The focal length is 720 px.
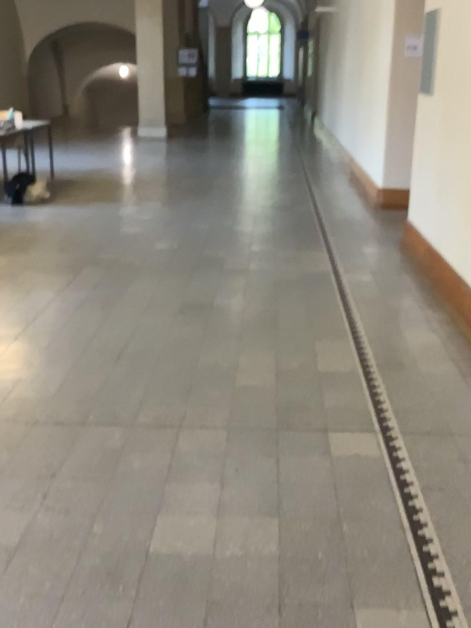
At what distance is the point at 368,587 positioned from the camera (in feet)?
6.91

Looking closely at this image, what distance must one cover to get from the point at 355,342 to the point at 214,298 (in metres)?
1.09

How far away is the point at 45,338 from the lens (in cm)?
394

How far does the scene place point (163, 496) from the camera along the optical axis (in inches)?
100

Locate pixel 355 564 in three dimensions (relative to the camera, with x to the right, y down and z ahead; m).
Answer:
(0.36, 0.75, 2.21)

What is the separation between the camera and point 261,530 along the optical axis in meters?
2.37

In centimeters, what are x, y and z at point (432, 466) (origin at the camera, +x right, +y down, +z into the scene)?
(74, 57, 273)

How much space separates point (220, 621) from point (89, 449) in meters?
1.04

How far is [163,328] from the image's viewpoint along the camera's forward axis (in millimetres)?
4123

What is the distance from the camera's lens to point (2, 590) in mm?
2088

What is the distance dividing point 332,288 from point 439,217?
0.90 meters

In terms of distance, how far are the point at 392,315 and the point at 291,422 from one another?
1547mm

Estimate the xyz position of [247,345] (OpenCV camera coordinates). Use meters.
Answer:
(0.07, 0.17, 3.89)

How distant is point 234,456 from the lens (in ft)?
9.20

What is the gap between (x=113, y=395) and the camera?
3.29 metres

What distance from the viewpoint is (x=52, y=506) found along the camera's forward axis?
2475 millimetres
